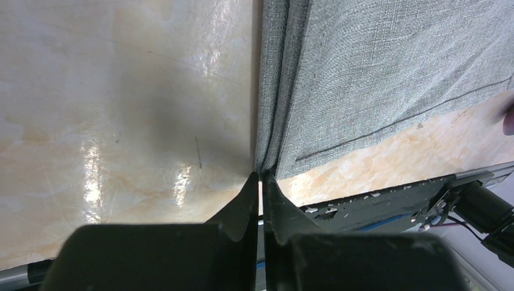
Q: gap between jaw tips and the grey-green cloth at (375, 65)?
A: 3.4 inches.
